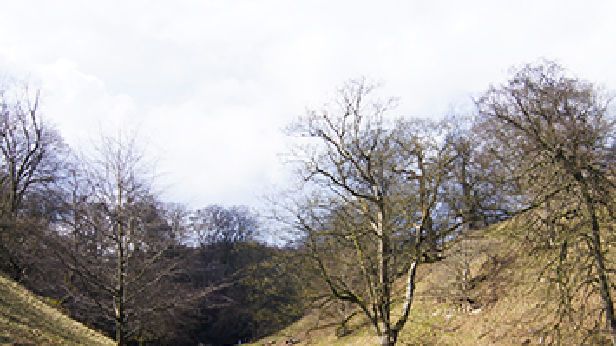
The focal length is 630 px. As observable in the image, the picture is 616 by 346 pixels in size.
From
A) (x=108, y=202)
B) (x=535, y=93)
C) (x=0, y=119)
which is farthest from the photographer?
(x=0, y=119)

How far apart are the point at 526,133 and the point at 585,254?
662 centimetres

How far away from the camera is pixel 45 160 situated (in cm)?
5163

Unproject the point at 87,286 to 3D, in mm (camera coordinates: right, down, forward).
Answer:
(-8707, 4551, 25503)

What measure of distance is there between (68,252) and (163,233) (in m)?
9.11

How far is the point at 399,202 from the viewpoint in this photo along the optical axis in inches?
1226

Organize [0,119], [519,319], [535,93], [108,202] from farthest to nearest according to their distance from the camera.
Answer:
1. [0,119]
2. [519,319]
3. [535,93]
4. [108,202]

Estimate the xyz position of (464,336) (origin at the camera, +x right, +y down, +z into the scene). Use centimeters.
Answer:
(966, 1005, 3758)

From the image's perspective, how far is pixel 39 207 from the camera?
59625 mm

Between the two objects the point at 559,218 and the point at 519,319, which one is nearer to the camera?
the point at 559,218

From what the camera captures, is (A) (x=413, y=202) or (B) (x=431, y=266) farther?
(B) (x=431, y=266)

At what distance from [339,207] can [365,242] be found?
3995 millimetres

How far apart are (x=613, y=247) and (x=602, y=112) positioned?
824cm

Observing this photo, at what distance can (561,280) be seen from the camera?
2673 centimetres

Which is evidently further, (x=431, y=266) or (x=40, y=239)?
(x=431, y=266)

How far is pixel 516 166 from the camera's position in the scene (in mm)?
30023

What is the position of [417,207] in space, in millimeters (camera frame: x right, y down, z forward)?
(5628, 1811, 31878)

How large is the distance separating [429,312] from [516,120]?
19070 millimetres

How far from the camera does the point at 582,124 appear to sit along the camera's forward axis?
2773cm

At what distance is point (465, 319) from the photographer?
3939cm

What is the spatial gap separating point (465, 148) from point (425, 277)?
14262 mm

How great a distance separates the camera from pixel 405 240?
33.1m

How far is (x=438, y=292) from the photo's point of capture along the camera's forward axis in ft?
140
